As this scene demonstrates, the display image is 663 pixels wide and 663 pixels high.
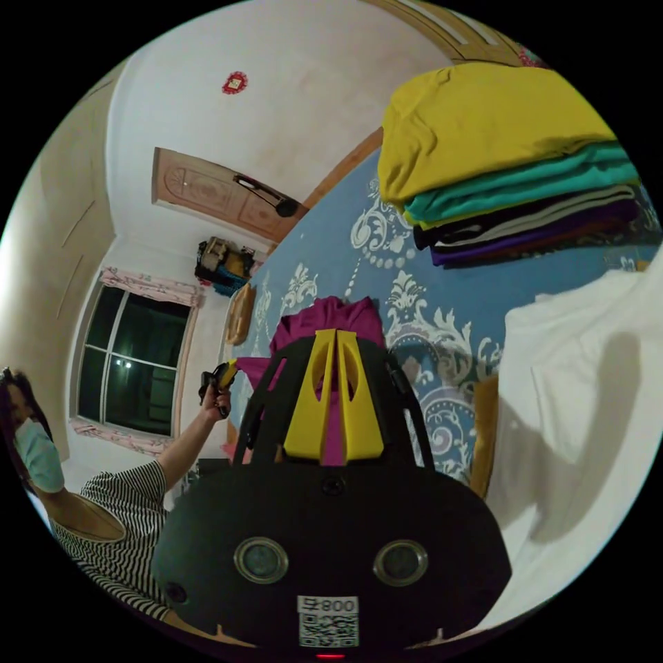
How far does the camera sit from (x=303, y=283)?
73.5cm

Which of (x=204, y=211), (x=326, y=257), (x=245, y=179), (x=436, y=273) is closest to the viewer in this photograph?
(x=436, y=273)

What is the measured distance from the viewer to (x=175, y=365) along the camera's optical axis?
128.96 inches

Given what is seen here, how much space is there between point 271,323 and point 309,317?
0.41 m

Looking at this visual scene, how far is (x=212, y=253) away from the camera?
9.941 ft

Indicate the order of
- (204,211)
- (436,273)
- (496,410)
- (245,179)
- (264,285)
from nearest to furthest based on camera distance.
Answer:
(496,410) → (436,273) → (264,285) → (245,179) → (204,211)

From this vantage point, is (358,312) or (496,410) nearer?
(496,410)

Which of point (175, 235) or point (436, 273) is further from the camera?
point (175, 235)

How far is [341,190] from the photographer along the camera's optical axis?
65.6 centimetres

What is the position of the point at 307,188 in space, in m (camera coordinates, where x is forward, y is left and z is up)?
(2.345, 0.383, 2.201)

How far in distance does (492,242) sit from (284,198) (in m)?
3.13

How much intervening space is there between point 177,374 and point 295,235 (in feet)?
13.02

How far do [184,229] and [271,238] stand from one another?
1.87 meters

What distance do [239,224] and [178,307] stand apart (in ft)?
7.43

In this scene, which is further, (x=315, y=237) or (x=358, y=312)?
(x=315, y=237)

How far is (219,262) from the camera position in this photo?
321.4 centimetres

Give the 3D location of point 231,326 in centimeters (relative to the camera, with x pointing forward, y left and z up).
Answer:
(150.0, 85.6, 10.3)

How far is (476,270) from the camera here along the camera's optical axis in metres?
0.25

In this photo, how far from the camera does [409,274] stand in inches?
13.95

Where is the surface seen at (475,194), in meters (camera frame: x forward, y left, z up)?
(0.129, -0.140, 0.142)

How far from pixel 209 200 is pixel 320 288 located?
3.52 m

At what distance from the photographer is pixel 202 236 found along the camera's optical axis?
10.130 feet

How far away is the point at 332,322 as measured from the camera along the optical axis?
496mm
